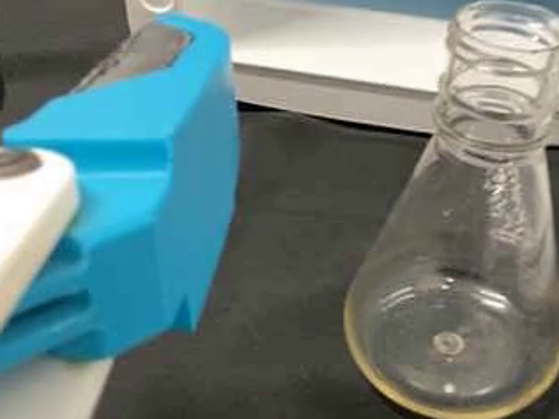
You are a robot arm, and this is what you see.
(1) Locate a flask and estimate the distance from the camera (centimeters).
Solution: <460, 283>, 25 cm
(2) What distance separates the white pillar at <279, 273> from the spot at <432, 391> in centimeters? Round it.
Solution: There isn't a white pillar in this view.
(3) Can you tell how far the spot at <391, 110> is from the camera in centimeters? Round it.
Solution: Approximately 41 cm
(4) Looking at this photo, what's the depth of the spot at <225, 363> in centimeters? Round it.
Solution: Approximately 29 cm
